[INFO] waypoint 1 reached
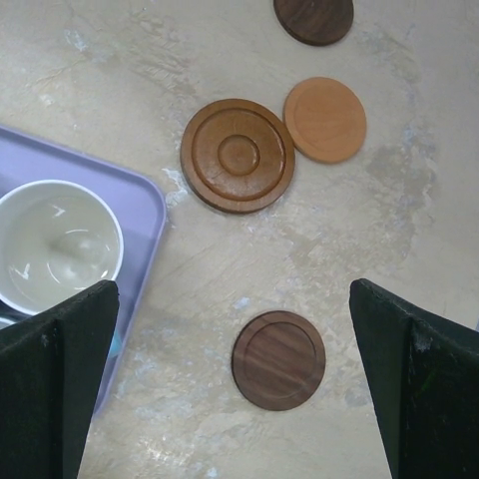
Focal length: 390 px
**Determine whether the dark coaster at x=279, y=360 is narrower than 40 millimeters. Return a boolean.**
false

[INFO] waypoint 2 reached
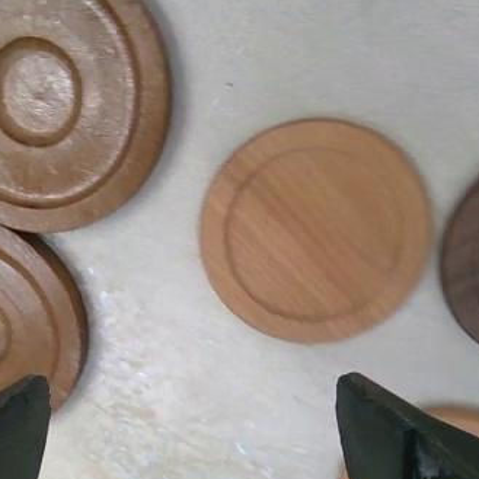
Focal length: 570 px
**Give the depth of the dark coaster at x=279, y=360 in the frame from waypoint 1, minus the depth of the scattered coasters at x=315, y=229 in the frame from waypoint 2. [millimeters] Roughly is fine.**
132

